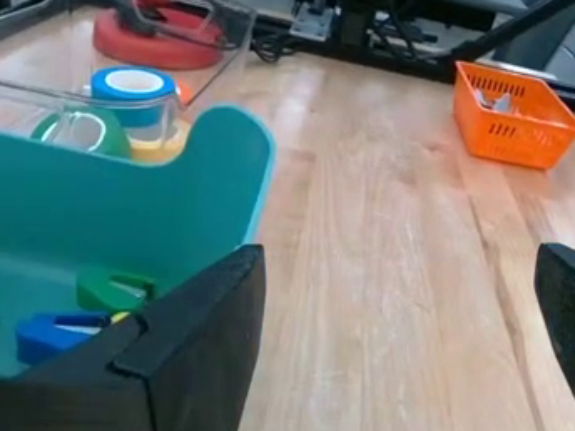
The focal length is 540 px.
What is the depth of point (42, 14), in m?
0.618
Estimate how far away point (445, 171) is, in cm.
50.9
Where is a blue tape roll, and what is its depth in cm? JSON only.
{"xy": [127, 84], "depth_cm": 40.6}
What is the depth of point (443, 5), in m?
1.018
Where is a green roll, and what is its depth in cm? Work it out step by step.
Location: (82, 136)
Endpoints: (79, 149), (88, 109)
Apparent size = sqrt((88 - 79)**2 + (149 - 109)**2) = 41 px
Physical size ~ 2.2 cm
Depth = focal length * physical size / apparent size = 540 * 2.2 / 41 = 29.0 cm
